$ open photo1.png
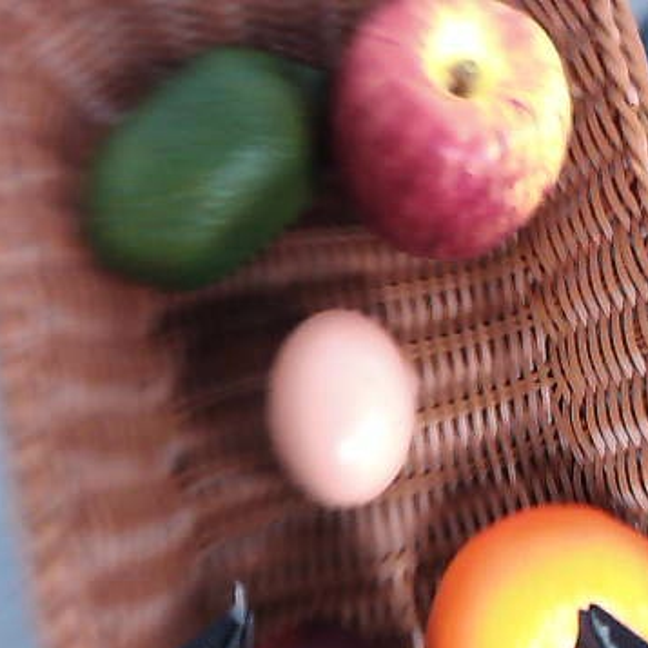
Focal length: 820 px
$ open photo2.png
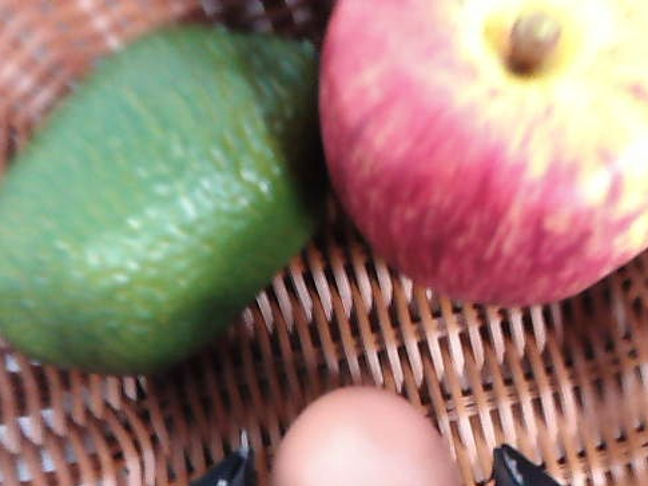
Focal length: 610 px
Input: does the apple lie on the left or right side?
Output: Right.
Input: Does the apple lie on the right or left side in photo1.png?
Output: Right.
